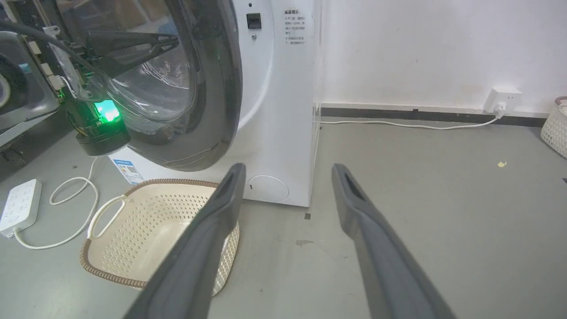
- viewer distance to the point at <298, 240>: 573 mm.
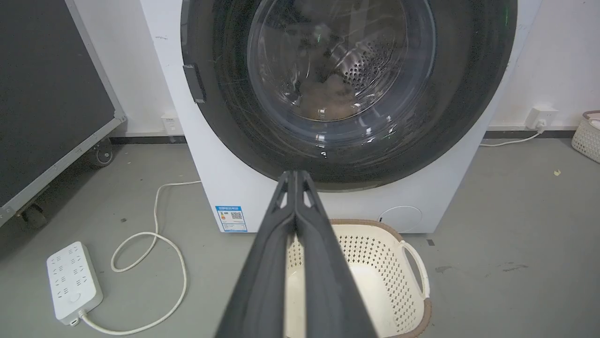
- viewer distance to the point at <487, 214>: 717 mm.
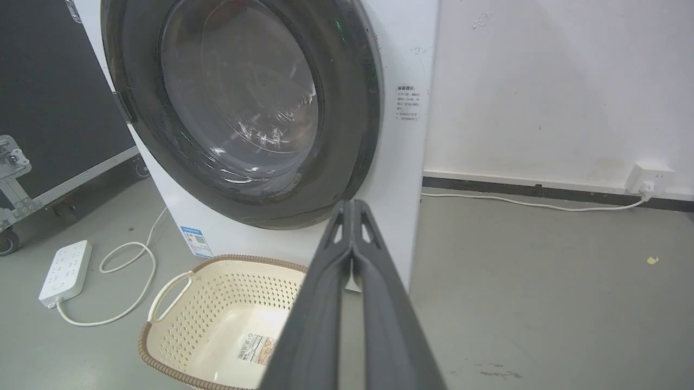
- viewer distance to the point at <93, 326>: 628 mm.
